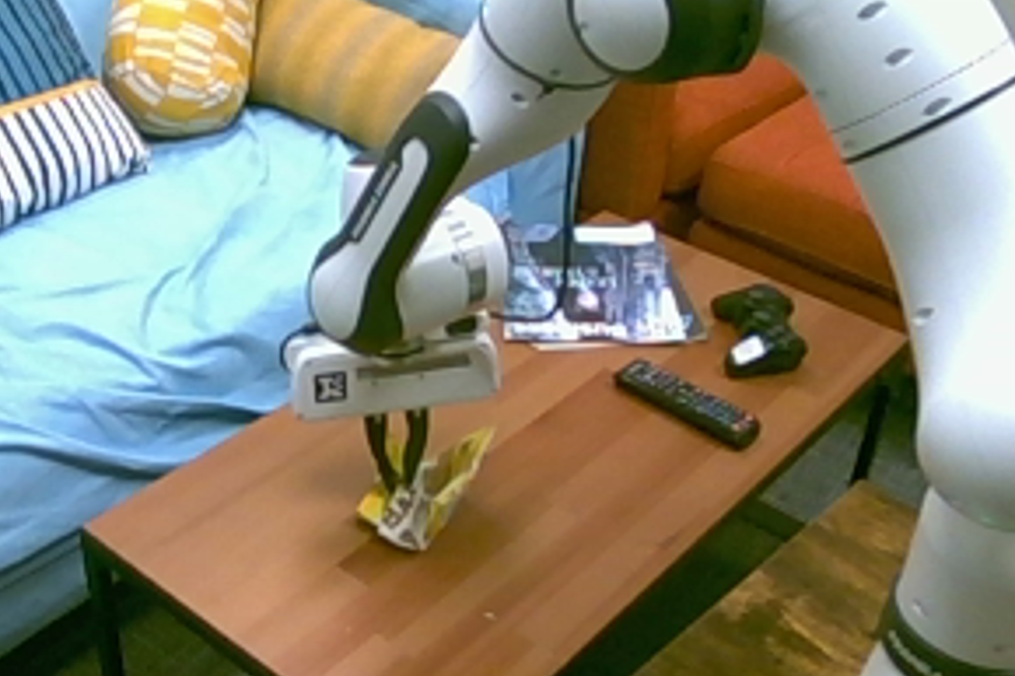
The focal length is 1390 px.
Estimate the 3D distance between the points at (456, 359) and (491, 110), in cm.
36.5
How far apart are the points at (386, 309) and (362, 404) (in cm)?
23.2
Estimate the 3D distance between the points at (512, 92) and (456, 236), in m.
0.19
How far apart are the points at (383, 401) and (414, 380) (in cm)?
3.6
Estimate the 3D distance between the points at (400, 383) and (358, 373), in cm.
4.2
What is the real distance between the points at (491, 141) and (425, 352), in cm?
33.5
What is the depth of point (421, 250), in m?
1.06
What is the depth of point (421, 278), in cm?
111.6
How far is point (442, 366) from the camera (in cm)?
130.9
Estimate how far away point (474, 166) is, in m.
1.01
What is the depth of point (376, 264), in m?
1.08
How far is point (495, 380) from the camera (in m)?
1.32
